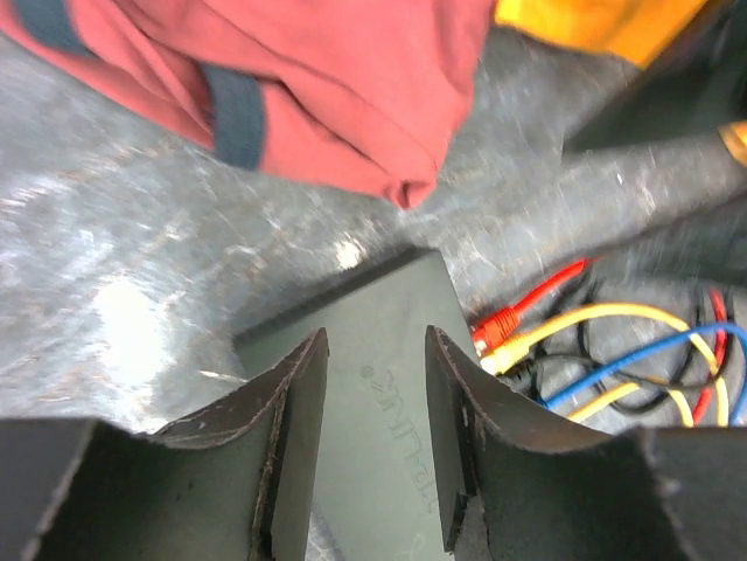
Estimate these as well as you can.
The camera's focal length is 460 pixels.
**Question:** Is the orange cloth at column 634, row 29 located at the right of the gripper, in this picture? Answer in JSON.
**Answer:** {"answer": true}

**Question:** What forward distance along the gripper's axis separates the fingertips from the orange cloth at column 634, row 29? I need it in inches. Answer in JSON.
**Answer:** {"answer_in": 7.1}

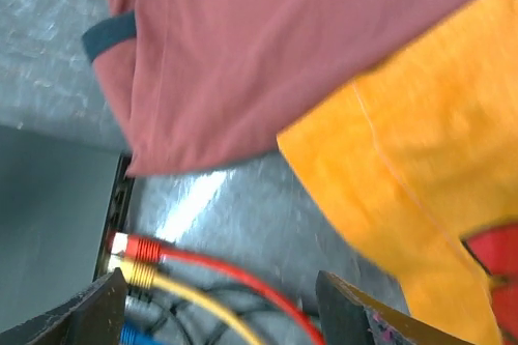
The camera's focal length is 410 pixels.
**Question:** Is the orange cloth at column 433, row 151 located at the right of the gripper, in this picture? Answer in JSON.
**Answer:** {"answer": true}

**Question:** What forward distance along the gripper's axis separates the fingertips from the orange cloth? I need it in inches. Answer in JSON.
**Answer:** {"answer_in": 2.2}

